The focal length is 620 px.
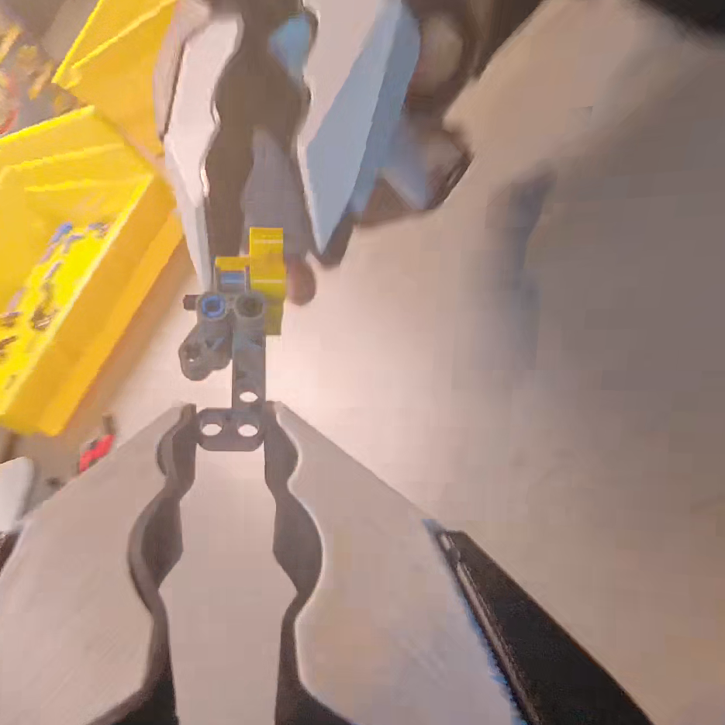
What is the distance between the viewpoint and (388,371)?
0.29 metres

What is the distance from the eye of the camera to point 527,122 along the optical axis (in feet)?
1.09

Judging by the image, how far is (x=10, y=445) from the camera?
18.31 inches

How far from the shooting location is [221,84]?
0.19 metres

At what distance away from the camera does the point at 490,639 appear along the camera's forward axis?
0.257 ft

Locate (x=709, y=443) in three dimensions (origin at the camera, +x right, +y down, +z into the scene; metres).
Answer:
(0.097, 0.027, 0.203)

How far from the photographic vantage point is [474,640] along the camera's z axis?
78mm

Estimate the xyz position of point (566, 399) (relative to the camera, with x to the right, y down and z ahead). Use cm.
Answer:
(6.7, 1.6, 23.5)

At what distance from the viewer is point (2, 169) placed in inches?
23.53

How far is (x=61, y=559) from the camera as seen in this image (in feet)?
0.26

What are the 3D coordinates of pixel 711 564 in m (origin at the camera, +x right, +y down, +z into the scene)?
(0.091, 0.057, 0.183)

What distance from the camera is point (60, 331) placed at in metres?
0.40
